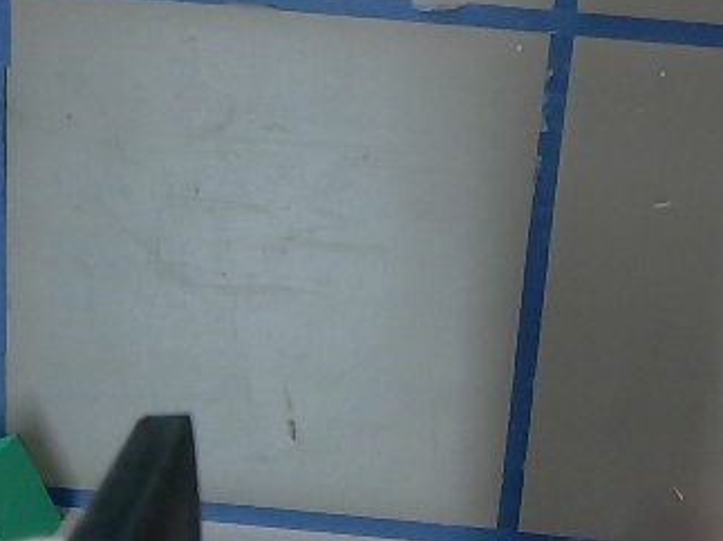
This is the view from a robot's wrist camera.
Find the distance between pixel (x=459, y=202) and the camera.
That's 44.1 cm.
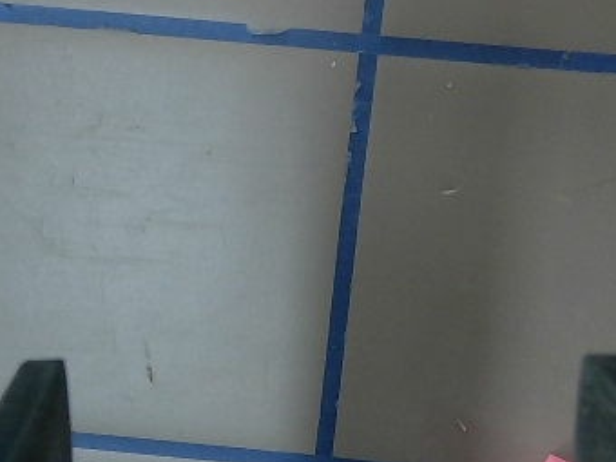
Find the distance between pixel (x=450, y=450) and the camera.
That's 48.4 cm.
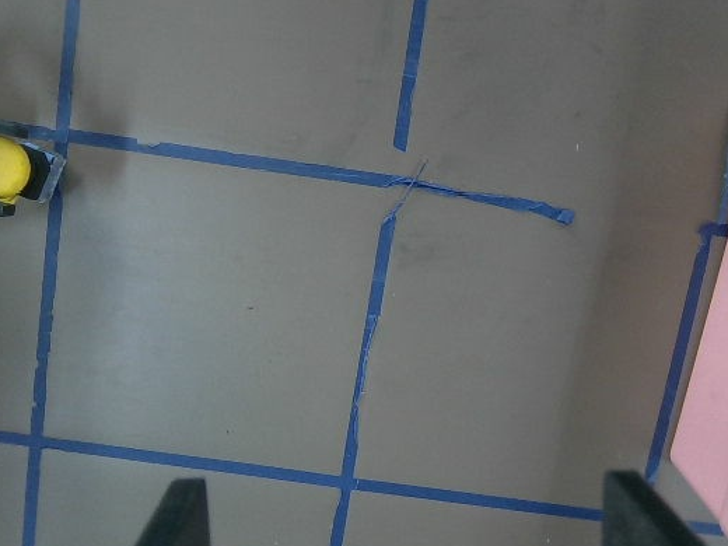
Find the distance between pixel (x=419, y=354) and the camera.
That's 49.4 cm.
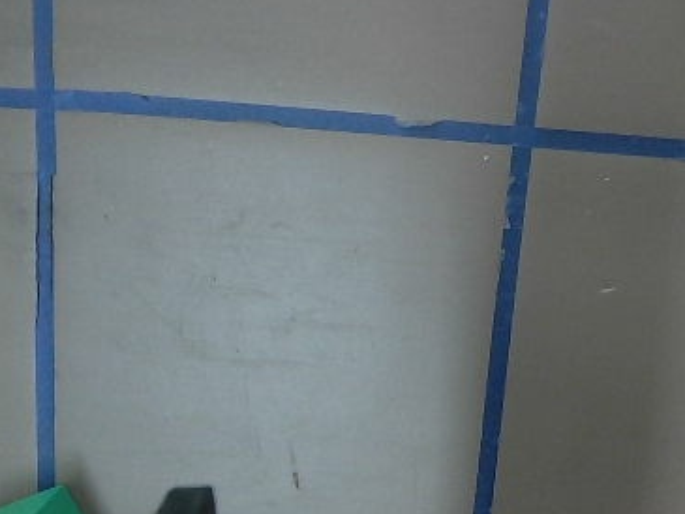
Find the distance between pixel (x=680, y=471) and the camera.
That's 44.0 cm.
